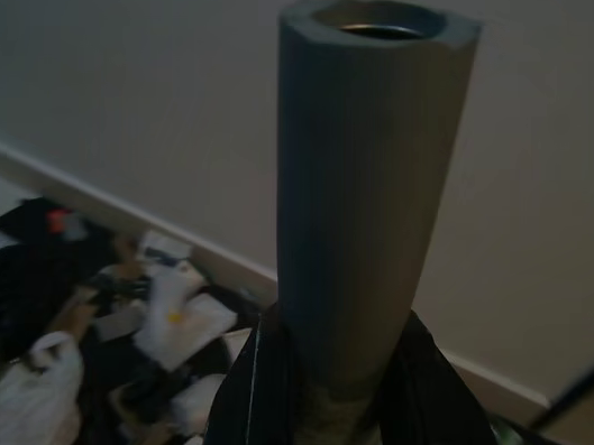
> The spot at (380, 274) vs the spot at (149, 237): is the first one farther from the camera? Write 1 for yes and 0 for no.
0
